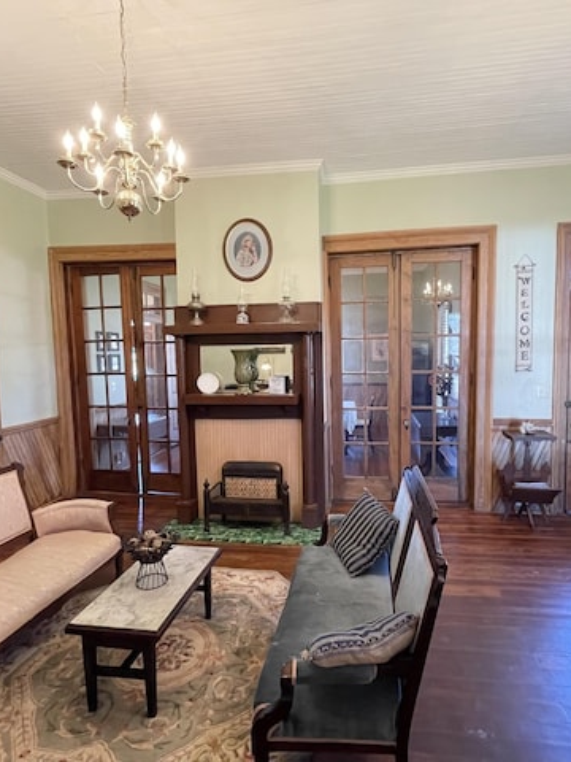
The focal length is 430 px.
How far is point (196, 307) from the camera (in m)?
4.090
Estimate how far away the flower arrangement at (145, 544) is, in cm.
228.5
